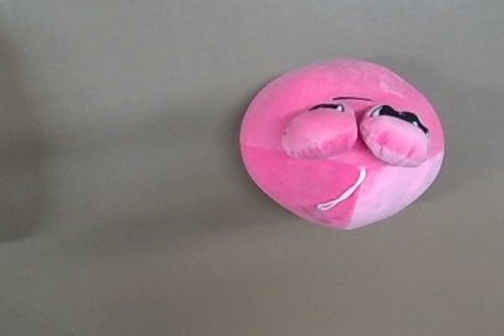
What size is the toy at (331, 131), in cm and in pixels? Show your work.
Physical span ≈ 15.9 cm
Edge pixels: (278, 78), (405, 205)
Apparent span = √((405 - 278)² + (205 - 78)²) = 180 px
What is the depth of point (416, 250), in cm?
60.6
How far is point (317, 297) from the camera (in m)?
0.623
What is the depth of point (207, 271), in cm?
61.6
